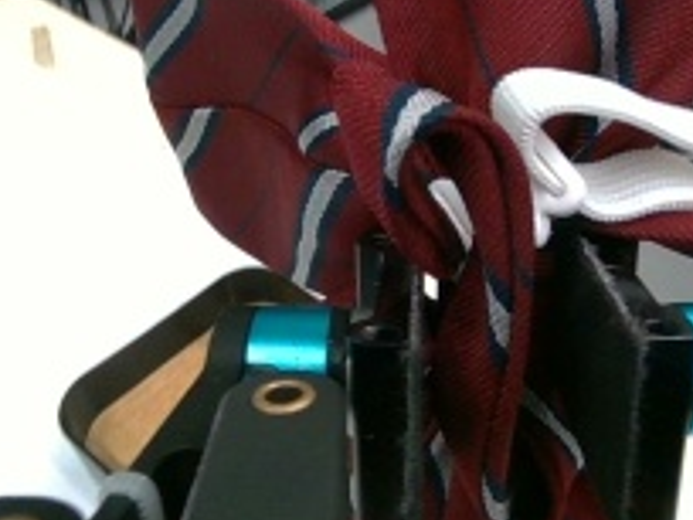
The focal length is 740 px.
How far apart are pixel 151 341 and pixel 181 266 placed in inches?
2.58

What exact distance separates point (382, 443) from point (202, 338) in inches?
8.80

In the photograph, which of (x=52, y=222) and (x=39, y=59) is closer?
(x=52, y=222)

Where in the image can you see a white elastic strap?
[653,188]

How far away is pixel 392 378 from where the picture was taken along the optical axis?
79 mm

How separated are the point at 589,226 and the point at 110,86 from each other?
453 millimetres

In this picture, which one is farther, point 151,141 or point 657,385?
point 151,141

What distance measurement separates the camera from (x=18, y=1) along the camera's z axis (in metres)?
0.596

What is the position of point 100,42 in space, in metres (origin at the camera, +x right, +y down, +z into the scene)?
(-0.173, -0.154, 0.537)

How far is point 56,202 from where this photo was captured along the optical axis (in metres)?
0.383

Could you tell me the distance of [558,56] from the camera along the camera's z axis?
0.097 metres

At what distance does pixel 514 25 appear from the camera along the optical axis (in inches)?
4.10

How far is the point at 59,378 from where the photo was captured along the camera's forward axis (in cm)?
30.2

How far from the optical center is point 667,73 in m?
0.094

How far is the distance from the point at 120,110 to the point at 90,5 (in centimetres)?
89.6

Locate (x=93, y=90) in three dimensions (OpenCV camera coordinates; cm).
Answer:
(-15.2, -10.3, 45.9)

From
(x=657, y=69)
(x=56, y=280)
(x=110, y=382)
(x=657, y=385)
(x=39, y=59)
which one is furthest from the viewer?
(x=39, y=59)

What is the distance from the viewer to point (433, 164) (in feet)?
0.299
